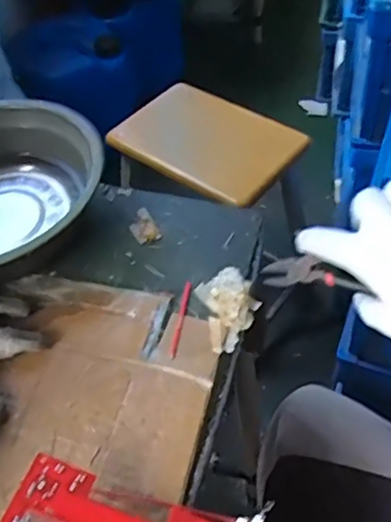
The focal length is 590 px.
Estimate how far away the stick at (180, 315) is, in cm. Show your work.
Edge pixels: (189, 281), (170, 358)
Physical size ~ 6.1 cm
Size in pixels = sqrt((189 - 170)**2 + (358 - 281)**2) = 79 px
Depth = focal length * physical size / size in pixels = 590 * 6.1 / 79 = 45.6 cm
